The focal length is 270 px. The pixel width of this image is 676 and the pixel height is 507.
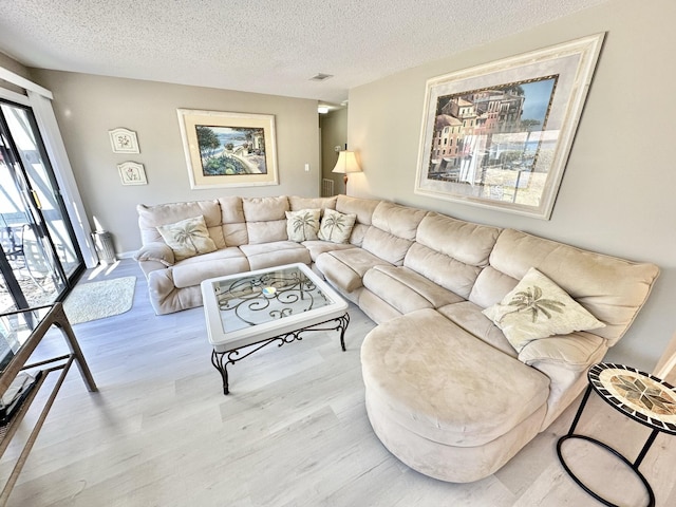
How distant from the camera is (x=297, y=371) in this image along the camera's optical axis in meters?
1.88

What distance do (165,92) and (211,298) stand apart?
3.16m

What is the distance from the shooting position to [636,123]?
152 cm

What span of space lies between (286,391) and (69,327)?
1.33 m

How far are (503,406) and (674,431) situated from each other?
0.56 metres

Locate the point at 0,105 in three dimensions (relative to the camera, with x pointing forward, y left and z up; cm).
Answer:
(236, 300, 132)

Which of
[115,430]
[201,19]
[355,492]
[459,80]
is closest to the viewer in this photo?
[355,492]

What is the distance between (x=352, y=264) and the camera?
265cm

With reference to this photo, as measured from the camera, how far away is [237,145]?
4.10 metres

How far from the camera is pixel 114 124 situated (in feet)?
11.0

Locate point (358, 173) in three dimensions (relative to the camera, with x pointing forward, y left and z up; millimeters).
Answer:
(3957, -307, 1190)

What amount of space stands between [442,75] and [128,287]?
13.0 ft

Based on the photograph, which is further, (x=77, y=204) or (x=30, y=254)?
(x=77, y=204)

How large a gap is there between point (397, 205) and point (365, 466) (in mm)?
2527

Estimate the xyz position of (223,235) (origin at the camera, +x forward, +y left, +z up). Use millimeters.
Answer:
(3217, 1390, 224)

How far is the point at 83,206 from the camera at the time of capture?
11.2 feet

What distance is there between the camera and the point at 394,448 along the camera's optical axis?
1309 mm

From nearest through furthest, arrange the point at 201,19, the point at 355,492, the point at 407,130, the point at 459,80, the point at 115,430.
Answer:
the point at 355,492 → the point at 115,430 → the point at 201,19 → the point at 459,80 → the point at 407,130

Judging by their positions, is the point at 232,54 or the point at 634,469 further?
the point at 232,54

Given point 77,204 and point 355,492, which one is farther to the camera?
point 77,204

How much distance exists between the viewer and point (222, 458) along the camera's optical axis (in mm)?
1341

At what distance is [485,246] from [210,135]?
3.90m

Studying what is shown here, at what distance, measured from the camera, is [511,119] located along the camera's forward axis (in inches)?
81.0
